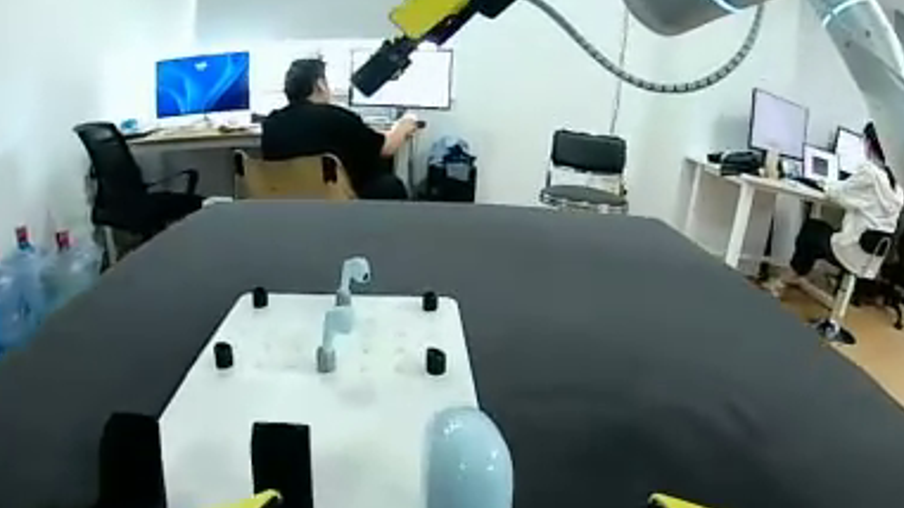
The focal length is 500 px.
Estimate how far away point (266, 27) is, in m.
2.392
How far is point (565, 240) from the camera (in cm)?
55.6
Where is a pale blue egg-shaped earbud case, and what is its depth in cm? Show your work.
Pixel: (468, 464)
Opposite edges: (425, 499), (511, 499)
Span in the image = 511 − 425 = 86 px
True span ≈ 2.2 cm
Depth = focal length × true span ÷ span in the image = 500 × 2.2 ÷ 86 = 12.8 cm
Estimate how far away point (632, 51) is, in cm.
243.7
